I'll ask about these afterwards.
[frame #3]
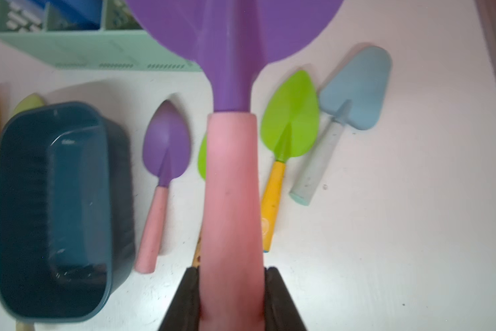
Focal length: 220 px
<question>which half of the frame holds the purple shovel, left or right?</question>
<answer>left</answer>
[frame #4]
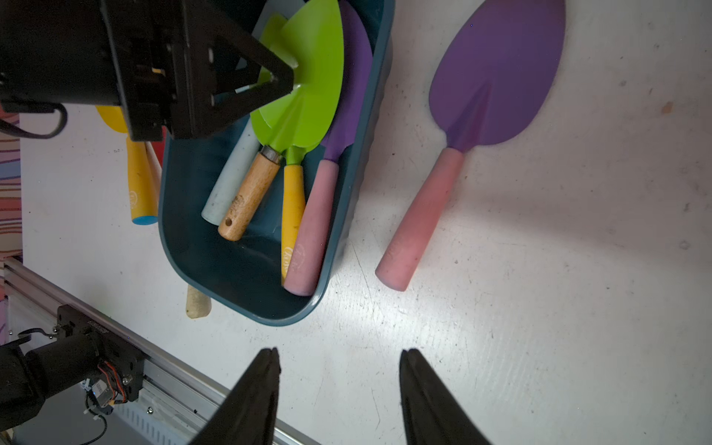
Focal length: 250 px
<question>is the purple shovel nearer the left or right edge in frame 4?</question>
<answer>right</answer>
